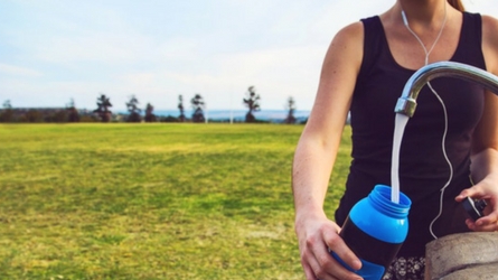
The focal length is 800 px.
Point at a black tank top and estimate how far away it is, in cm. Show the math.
Pixel: (416, 136)
Endpoints: (378, 17), (410, 254)
Size in the image = sqrt((410 - 378)^2 + (254 - 17)^2) = 239 px
True size: about 46.0 cm
Distance from the camera = focal length * true size / size in the image = 800 * 46.0 / 239 = 154.0 cm
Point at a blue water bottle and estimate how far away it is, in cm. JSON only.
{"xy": [375, 257], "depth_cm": 119.0}
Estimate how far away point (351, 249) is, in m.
1.193
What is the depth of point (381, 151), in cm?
155.0
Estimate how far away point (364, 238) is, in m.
1.184
